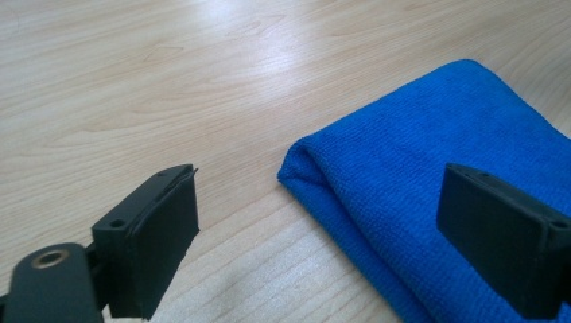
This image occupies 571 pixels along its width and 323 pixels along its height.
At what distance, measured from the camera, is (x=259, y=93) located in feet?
0.674

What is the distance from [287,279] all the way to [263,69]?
0.504 feet

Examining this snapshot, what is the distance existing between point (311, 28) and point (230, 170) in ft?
0.528

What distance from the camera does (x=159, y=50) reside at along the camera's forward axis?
233 mm

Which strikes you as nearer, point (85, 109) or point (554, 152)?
point (554, 152)

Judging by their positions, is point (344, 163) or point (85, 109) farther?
point (85, 109)

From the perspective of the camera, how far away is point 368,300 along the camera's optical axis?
128mm

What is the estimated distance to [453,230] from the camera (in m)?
0.088

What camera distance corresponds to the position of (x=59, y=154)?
17.0 centimetres

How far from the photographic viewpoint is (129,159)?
16.9 cm

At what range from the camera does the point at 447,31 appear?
26.0cm

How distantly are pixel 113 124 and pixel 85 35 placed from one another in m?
0.115

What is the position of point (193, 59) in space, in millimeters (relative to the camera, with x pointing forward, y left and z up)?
(226, 71, 79)

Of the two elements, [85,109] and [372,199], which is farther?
[85,109]

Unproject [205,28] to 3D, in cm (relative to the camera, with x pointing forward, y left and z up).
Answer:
(25.2, 6.9, 11.5)

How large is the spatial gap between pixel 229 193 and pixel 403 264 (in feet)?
0.300

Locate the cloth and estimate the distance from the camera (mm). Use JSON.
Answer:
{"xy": [432, 182], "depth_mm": 138}

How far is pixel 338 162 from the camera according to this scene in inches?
5.29
